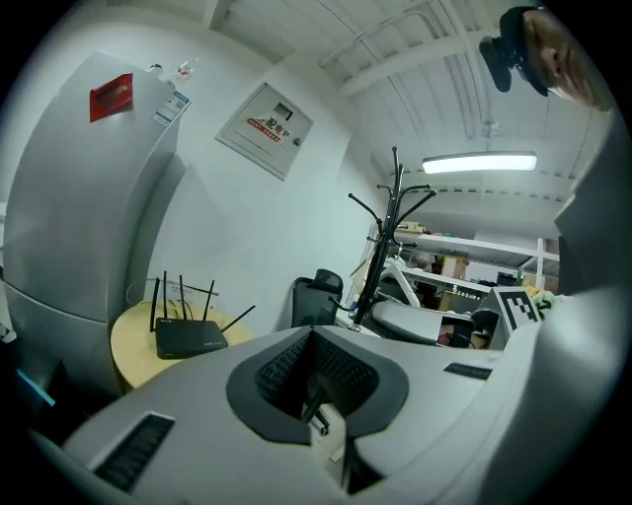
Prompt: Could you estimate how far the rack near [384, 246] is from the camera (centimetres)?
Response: Looks like 56.6 cm.

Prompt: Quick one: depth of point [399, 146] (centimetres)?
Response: 160.5 cm.

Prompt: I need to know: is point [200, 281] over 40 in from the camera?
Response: No

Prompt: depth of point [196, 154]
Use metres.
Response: Estimated at 0.573 m.

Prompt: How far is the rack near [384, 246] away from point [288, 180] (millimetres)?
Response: roughly 735 mm

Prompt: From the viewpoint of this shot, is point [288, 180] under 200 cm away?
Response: Yes

